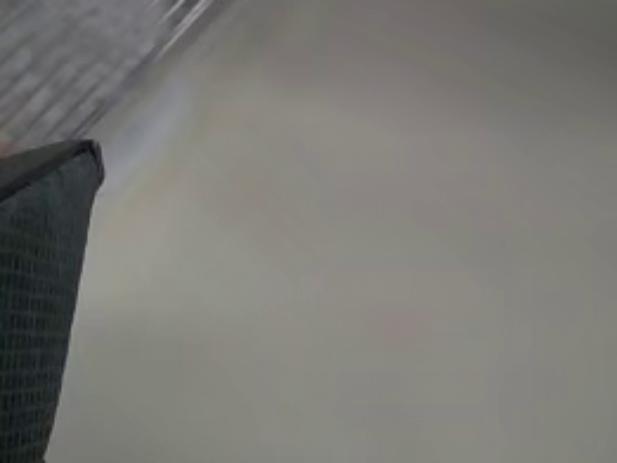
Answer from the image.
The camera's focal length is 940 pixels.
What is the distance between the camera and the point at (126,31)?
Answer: 313 mm
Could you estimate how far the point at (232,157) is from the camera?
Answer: 310 mm
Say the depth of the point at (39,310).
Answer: 85 mm
